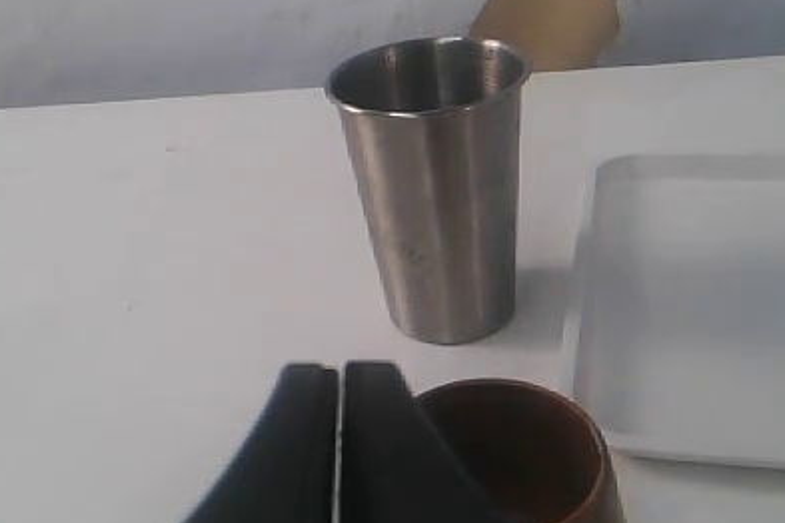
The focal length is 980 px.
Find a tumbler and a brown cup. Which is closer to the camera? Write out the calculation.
Tumbler: at (430, 190), depth ≈ 38.3 cm
Brown cup: at (536, 480), depth ≈ 29.4 cm
Depths: 29.4 < 38.3
Closer: brown cup
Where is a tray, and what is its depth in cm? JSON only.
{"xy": [776, 308], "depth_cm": 42.3}
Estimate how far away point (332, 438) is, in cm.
9.6
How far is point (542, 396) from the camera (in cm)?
28.1
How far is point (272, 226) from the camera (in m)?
0.550
